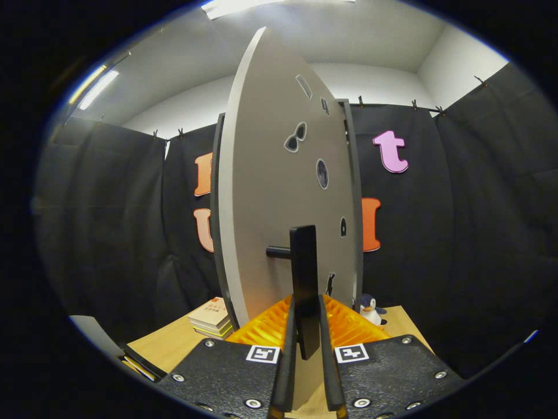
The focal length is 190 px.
<question>what is distance of the small penguin toy seen at [372, 309] to the camera
Measure in m.</question>
<answer>0.523 meters</answer>
<question>Estimate how far from the lens the spot at pixel [424, 225] is. Measure in m.</question>
<answer>0.720 meters</answer>
<question>Hey, which is nearer the camera, the spot at pixel [364, 131] or the spot at pixel [228, 213]?</question>
<answer>the spot at pixel [228, 213]</answer>
<question>Looking at this photo, what's the depth of the spot at pixel [222, 287], in m?</question>
<answer>0.460 meters</answer>
<question>How long would a straight line from the small penguin toy seen at [372, 309] to the spot at pixel [470, 219] be, in m?</question>
<answer>0.720 meters</answer>
<question>When you look at this picture and think about how far things are from the camera, which would you say is nearer, the spot at pixel [241, 340] or the spot at pixel [470, 219]?</question>
<answer>the spot at pixel [241, 340]</answer>
<question>What distance is the spot at pixel [404, 246] from the camera at, in m?</question>
<answer>0.746 meters</answer>
